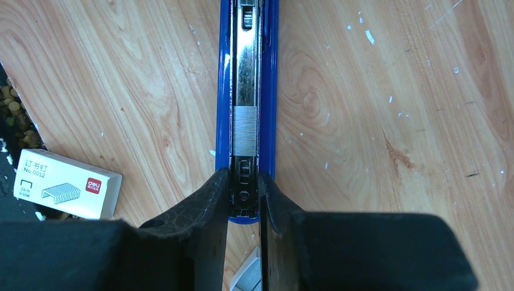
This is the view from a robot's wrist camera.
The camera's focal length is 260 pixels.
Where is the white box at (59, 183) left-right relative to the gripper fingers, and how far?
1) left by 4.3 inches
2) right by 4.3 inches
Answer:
1) left by 4.3 inches
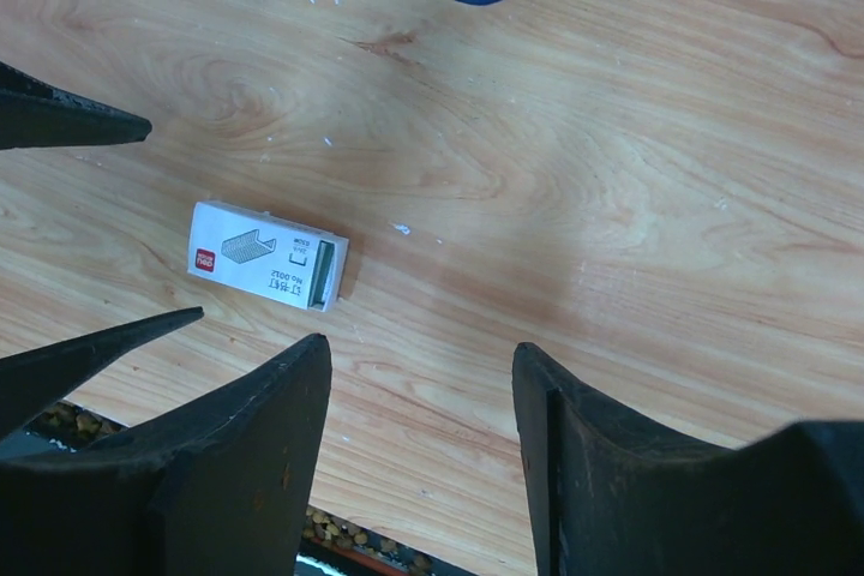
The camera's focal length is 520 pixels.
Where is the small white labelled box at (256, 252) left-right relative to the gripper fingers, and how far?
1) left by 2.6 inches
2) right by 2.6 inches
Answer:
1) left by 2.6 inches
